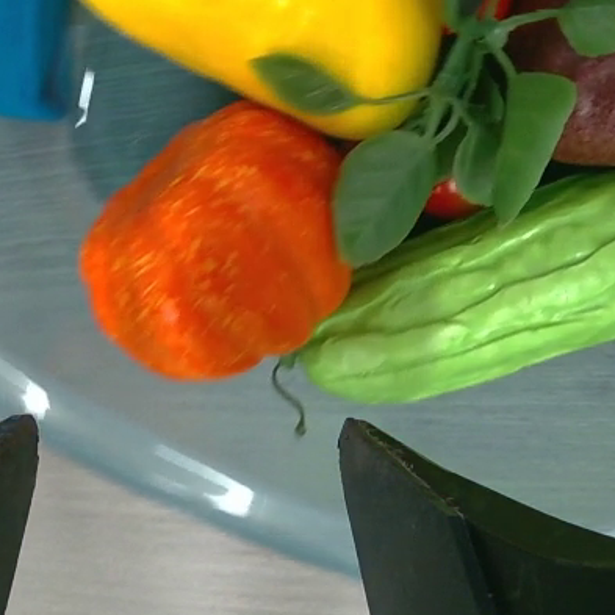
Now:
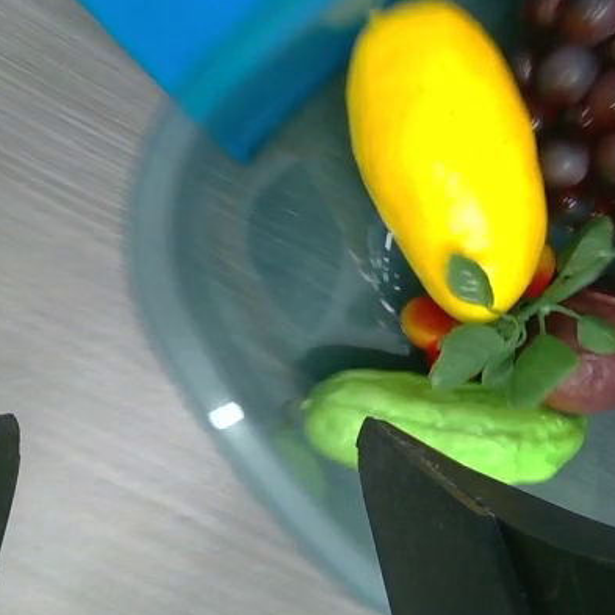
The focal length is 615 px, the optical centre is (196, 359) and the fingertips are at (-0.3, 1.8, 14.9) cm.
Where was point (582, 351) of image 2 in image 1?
[582, 66]
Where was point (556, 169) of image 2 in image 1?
out of view
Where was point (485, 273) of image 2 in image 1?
[315, 59]
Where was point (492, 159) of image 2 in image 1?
out of view
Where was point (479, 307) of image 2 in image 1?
[358, 109]
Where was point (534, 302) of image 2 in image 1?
[452, 46]
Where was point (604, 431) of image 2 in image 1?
out of view
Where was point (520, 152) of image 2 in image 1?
out of view
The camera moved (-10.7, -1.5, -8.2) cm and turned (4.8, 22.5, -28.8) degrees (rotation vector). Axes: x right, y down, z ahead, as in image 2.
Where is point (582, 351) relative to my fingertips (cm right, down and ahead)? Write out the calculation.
Match in image 1: (582, 66)
Lens distortion: small
Without the rotation = (582, 66) rotated by (-4.8, -22.5, 28.8) degrees = (364, 294)
Disparity in x = 364 - 582 = -218 px
Pixels from centre = 364 - 196 = 168 px
Depth = (focal length · move right - pixels from centre · move ahead) / disparity = (615 · (-10.7) - 168 · (-8.2)) / (-218) = (-6580.5 - (-1377.6)) / (-218) = -5202.9 / (-218) = 23.9 cm
Right of the camera ≈ 15.2 cm
Down from the camera ≈ -0.3 cm
Offset = (right, down, depth) - fingertips = (15.2, -0.3, 23.9) - (-0.3, 1.8, 14.9) = (15.5, -2.1, 9.0) cm
If I closed now, would that point be between the fingertips? no
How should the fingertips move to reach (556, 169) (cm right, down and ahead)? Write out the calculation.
Match in image 1: out of view, so can't triangulate
Estimated depth ≈ 24.0 cm
Right of the camera ≈ 14.2 cm
Down from the camera ≈ -7.5 cm
Offset = (right, down, depth) - fingertips = (14.2, -7.5, 24.0) - (-0.3, 1.8, 14.9) = (14.5, -9.3, 9.1) cm
If I closed now, would that point be between the fingertips? no
